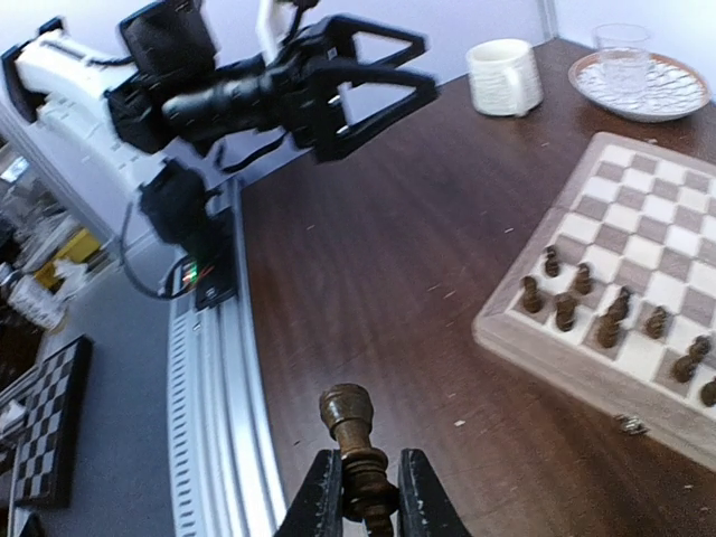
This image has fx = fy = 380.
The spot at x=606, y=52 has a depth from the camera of 37.9 cm.
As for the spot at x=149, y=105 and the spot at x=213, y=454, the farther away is the spot at x=213, y=454.
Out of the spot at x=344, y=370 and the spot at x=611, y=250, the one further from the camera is the spot at x=344, y=370.
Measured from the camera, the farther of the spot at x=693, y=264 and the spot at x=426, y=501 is the spot at x=693, y=264.
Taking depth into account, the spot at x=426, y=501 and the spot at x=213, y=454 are 32.5 cm apart.
